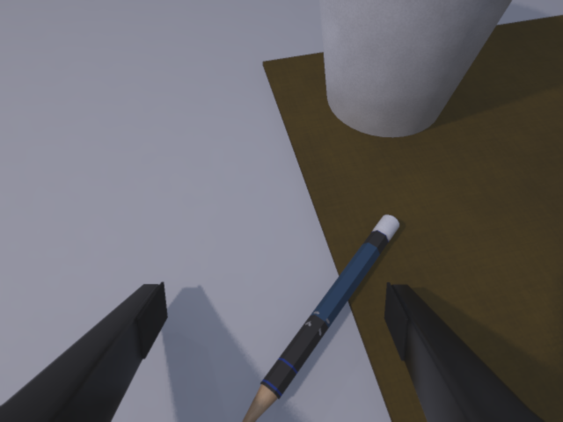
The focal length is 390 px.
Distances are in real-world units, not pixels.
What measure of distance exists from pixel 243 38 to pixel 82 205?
15.4 centimetres

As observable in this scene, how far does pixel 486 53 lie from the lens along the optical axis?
247 mm

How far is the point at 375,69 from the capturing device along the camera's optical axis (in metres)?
0.169

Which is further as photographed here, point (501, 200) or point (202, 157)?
point (202, 157)

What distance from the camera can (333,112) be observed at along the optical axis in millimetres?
216

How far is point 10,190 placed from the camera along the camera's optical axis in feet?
0.626

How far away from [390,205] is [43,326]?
0.152 meters

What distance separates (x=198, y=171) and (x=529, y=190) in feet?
0.519

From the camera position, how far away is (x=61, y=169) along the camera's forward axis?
0.198 m

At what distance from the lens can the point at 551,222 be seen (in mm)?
173

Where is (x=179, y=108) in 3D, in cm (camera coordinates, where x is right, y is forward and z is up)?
(-5.8, 22.4, 5.8)

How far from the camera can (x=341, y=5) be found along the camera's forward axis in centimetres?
15.6

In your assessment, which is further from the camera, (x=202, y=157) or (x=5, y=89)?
(x=5, y=89)

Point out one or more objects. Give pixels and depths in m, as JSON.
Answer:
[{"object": "pencil", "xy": [320, 319], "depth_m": 0.141}, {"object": "cup", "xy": [400, 58], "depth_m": 0.160}]

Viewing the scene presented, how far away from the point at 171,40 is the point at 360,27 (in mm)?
156

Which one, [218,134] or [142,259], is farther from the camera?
[218,134]

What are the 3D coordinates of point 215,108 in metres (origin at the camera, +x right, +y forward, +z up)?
(-0.038, 0.223, 0.058)

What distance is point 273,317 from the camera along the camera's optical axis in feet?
0.501
